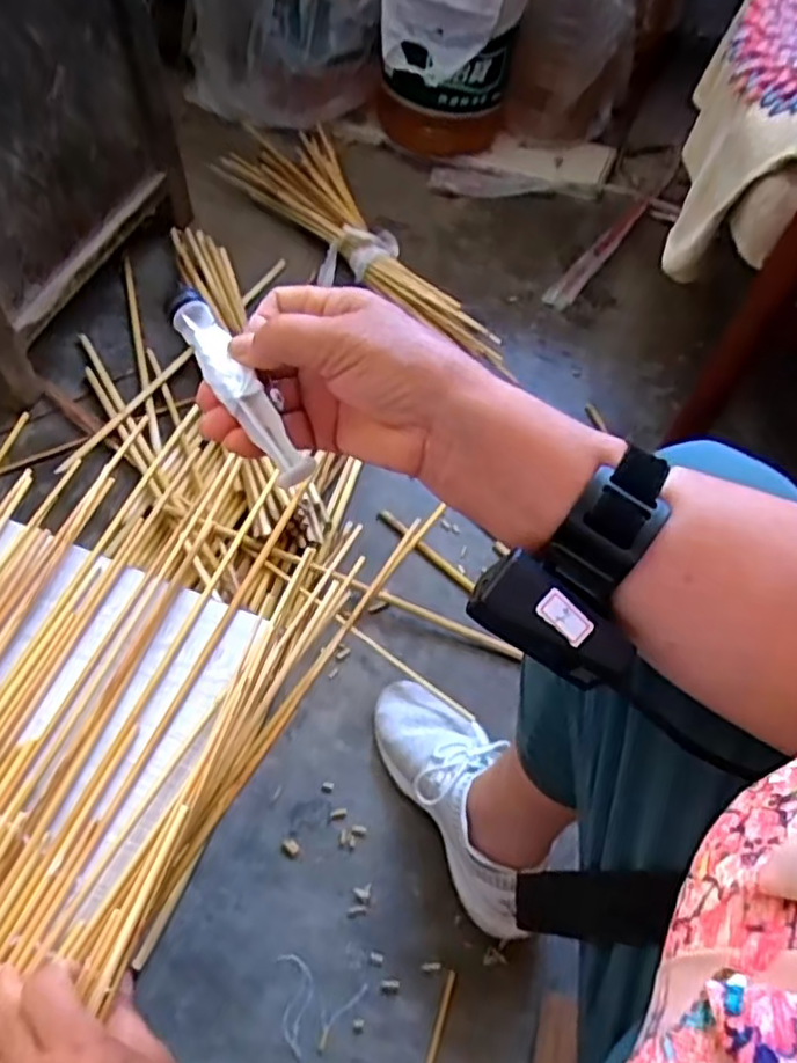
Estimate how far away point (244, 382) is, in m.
0.336
